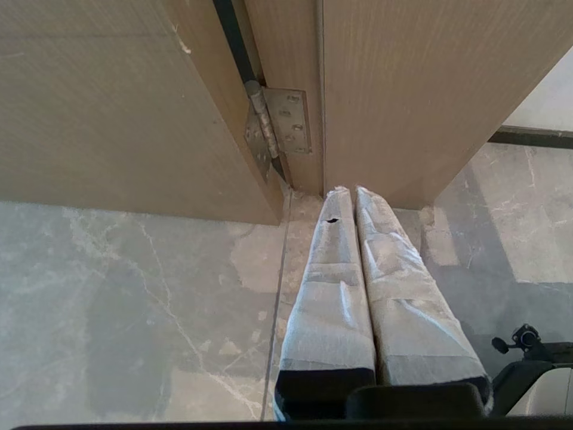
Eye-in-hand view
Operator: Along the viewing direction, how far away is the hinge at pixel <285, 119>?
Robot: 463 millimeters
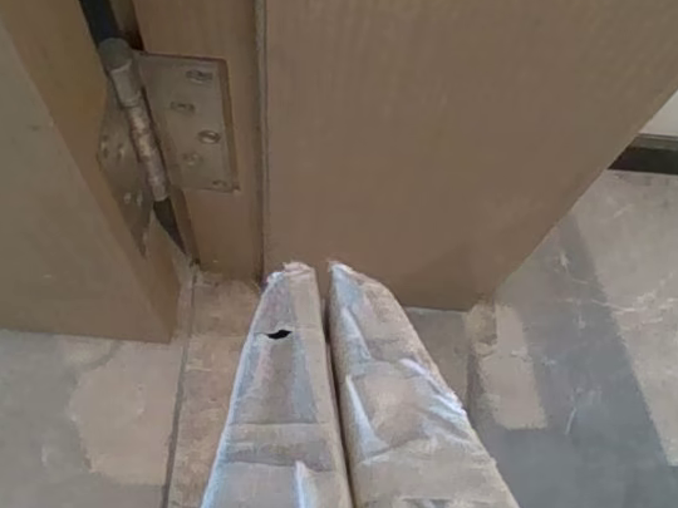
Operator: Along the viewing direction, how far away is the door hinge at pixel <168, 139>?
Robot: 486 millimeters
